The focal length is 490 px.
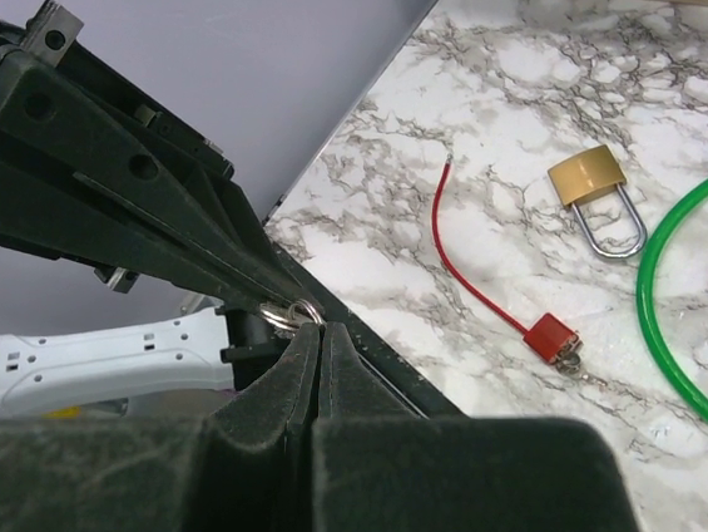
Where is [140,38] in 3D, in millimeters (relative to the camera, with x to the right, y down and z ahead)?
(-237, -253, 541)

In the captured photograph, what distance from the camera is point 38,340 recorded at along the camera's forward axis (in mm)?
403

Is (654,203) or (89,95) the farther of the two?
(654,203)

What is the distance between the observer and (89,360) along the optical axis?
0.397 metres

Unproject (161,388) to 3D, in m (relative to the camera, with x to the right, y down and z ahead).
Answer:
(-0.169, 0.107, 0.426)

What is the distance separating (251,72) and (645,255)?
0.503 m

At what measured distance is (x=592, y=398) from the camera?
398 mm

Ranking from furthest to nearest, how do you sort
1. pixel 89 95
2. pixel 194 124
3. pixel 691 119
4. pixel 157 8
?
pixel 194 124 > pixel 157 8 > pixel 691 119 > pixel 89 95

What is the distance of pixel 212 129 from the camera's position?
2.109ft

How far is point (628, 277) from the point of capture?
1.378ft

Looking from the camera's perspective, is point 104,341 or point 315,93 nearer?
point 104,341

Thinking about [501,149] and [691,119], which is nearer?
[691,119]

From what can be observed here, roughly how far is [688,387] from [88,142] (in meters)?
0.408

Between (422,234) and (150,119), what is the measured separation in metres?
0.401

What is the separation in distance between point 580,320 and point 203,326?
12.95 inches

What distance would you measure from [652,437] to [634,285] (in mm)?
123

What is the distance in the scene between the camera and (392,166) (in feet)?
2.029

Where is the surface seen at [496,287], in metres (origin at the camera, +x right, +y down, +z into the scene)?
(0.139, 0.021, 0.481)

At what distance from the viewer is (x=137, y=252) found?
6.43 inches

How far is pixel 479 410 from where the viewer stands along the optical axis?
0.443 metres

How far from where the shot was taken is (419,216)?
0.565 m

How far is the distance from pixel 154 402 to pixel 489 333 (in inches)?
18.81

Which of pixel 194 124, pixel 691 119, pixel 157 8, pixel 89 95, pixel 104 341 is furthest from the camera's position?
pixel 194 124
